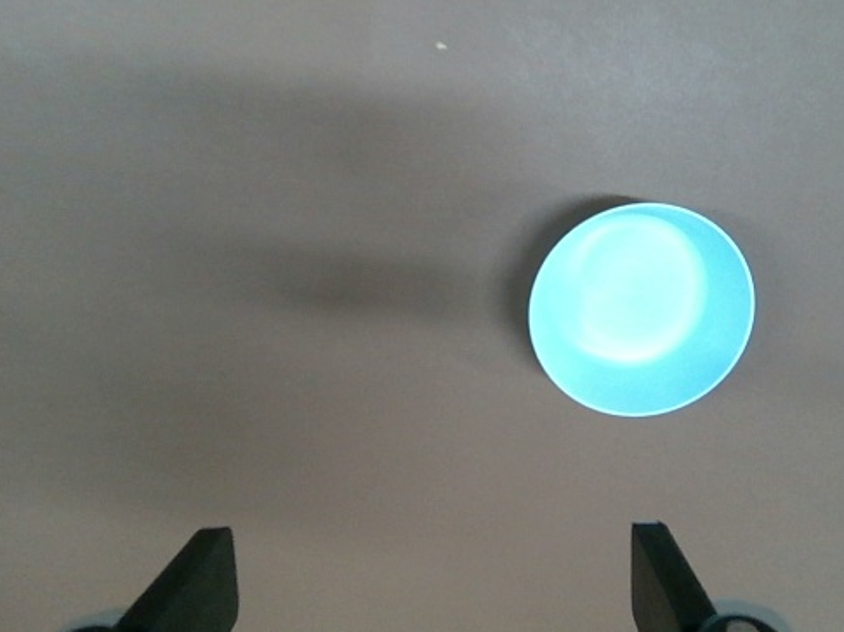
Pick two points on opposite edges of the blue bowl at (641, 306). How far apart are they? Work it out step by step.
Actual size ≈ 11.9 cm
Edges: (530, 309), (752, 309)
Size in pixels = 752 − 530 = 222 px
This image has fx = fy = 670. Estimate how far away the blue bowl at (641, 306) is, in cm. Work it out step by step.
Depth = focal length × actual size / size in pixels = 670 × 11.9 / 222 = 35.9 cm
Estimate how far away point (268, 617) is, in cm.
46.0
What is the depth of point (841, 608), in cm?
44.6
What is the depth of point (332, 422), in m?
0.421
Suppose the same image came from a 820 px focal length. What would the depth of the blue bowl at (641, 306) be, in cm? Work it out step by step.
Depth = focal length × actual size / size in pixels = 820 × 11.9 / 222 = 44.0 cm
